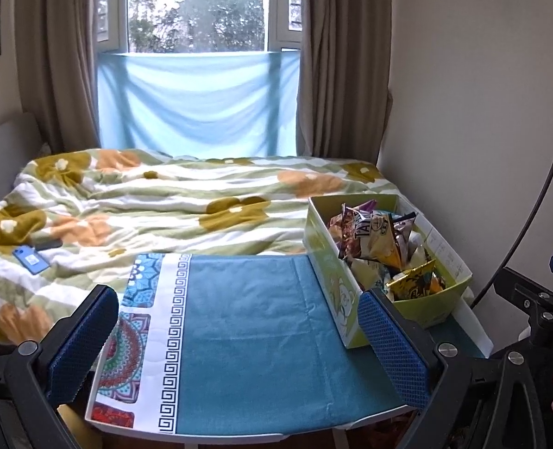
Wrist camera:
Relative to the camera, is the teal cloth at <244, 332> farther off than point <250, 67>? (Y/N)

N.

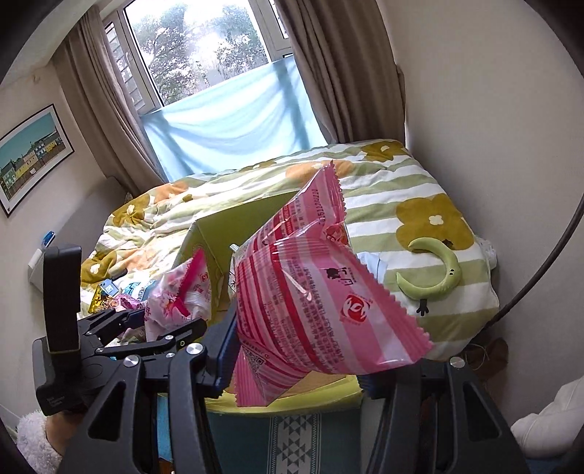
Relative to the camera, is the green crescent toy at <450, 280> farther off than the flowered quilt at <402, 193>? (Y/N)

N.

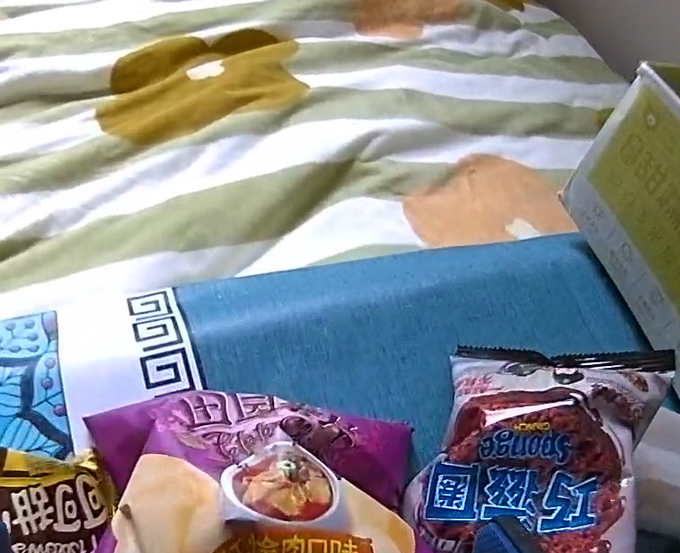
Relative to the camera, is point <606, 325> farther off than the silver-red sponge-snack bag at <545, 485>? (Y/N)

Y.

